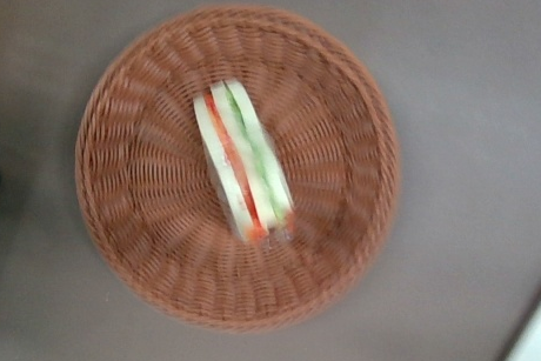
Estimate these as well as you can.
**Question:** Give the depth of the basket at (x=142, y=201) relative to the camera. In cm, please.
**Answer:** 46.1 cm

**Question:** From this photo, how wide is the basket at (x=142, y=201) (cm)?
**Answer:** 29.1 cm

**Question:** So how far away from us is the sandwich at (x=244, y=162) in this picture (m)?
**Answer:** 0.367 m

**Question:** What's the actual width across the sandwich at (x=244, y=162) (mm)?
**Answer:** 54 mm

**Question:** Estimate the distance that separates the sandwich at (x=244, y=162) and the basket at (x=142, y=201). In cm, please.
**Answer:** 14.1 cm

